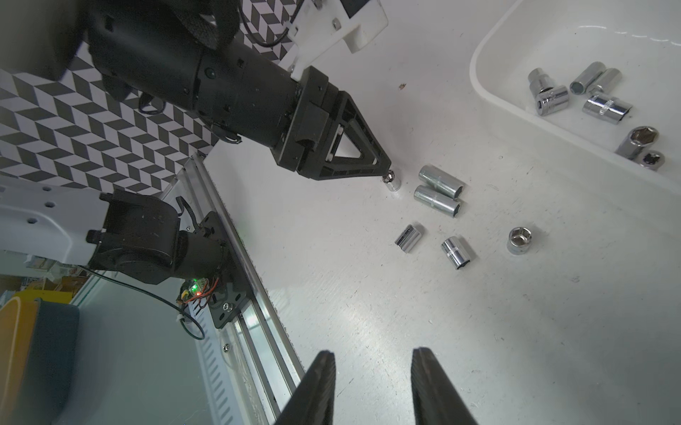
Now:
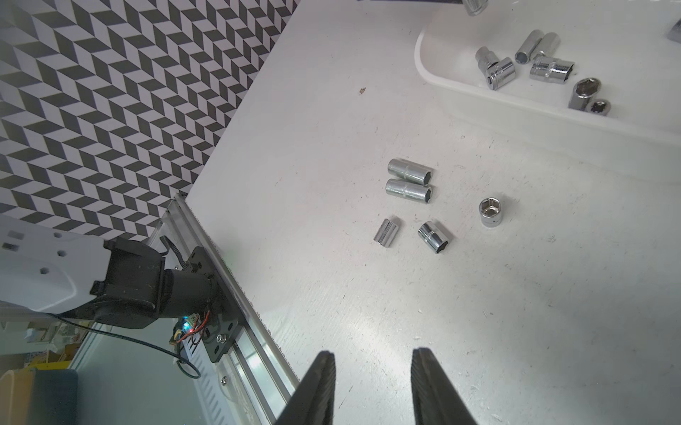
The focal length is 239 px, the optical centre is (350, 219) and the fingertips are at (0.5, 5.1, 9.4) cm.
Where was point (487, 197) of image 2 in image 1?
[518, 225]
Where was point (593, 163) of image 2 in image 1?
[632, 213]
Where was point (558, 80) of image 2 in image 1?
[611, 120]
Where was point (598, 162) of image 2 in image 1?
[638, 214]
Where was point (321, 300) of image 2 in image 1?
[332, 290]
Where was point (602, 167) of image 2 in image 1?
[641, 219]
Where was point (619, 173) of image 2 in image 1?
[657, 229]
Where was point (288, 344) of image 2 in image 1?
[293, 326]
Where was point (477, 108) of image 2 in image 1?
[523, 133]
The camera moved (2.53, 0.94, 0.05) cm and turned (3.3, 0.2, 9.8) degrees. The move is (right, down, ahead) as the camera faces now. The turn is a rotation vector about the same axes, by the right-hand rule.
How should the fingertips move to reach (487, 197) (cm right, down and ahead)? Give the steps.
In image 1: (518, 225)
Lens distortion: small
Corrected for the turn = (518, 225) rotated by (-3.3, -0.2, -9.8) degrees = (516, 210)
Disparity in x = 516 - 487 = 29 px
Pixels from centre = 516 - 350 = 166 px
Depth = (focal length × move right - pixels from centre × move ahead) / disparity = (239 × 2.53 - 166 × 0.05) / 29 = (604.67 - 8.3) / 29 = 596.37 / 29 = 20.6 cm
Right of the camera = (x - centre x) × depth / focal length = (487 - 350) × 20.6 / 239 = 11.8 cm
Down from the camera = (y - centre y) × depth / focal length = (197 - 219) × 20.6 / 239 = -1.9 cm
Offset = (right, down, depth) - fingertips = (11.8, -1.9, 20.6) - (0.5, 5.1, 9.4) = (11.3, -7.0, 11.2) cm
Is that point where the fingertips would close? no
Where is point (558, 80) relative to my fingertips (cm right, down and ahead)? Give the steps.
In image 1: (611, 120)
Lens distortion: small, but non-square pixels can throw off triangulation
Depth ≈ 20.8 cm
Right of the camera ≈ 18.1 cm
Down from the camera ≈ -11.4 cm
Offset = (right, down, depth) - fingertips = (18.1, -11.4, 20.8) - (0.5, 5.1, 9.4) = (17.6, -16.5, 11.4) cm
Is that point where the fingertips would close? no
